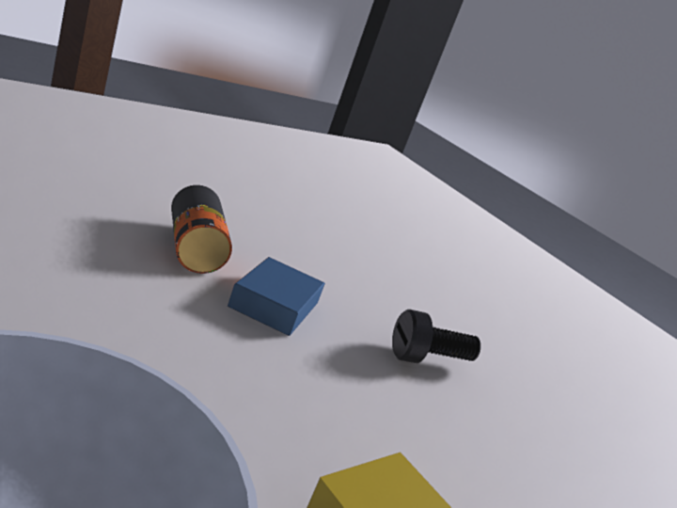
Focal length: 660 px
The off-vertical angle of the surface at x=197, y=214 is 66 deg.
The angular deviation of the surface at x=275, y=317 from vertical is 0 deg.
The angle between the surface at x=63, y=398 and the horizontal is 42 deg.
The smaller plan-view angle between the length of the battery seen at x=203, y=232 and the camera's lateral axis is 74 deg.
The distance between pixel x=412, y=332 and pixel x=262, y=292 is 0.087 m.
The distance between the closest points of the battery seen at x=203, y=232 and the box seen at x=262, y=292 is 0.017 m.
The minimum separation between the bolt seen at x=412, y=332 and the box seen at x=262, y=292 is 0.049 m.
